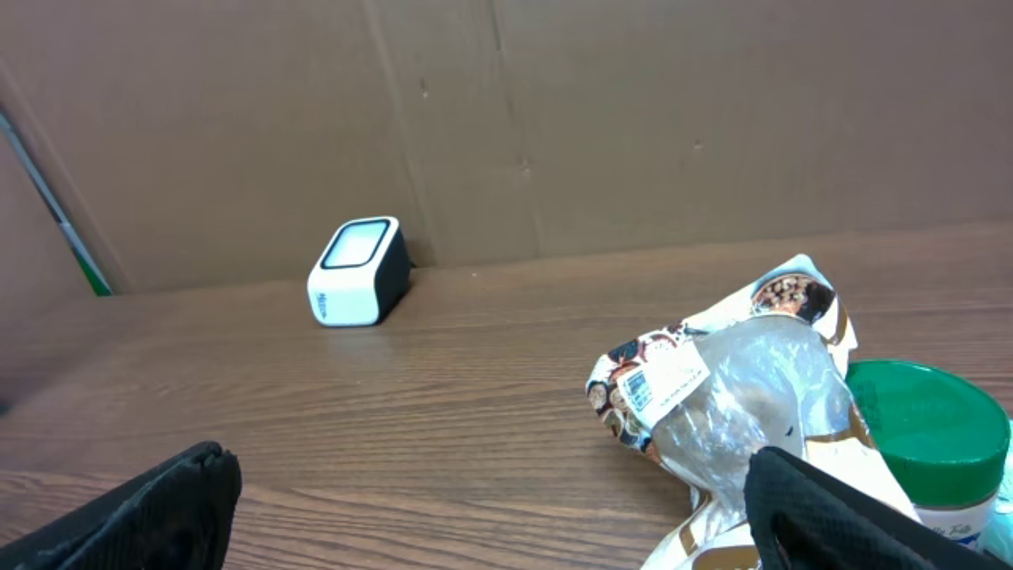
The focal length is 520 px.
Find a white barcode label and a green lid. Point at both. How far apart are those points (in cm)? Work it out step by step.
White barcode label: pixel (662, 380), depth: about 27.5 cm
Green lid: pixel (937, 420), depth: about 21.1 cm
Gap across the image: about 9.5 cm
Depth gap = 27.5 - 21.1 = 6.4 cm
Total distance = sqrt(gap across the image^2 + depth gap^2) = sqrt(9.5^2 + 6.4^2) = 11.5 cm
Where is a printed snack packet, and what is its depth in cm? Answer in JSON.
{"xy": [719, 387], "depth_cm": 25.1}
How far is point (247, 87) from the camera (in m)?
0.667
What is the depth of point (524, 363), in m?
0.456
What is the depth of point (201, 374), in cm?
56.2
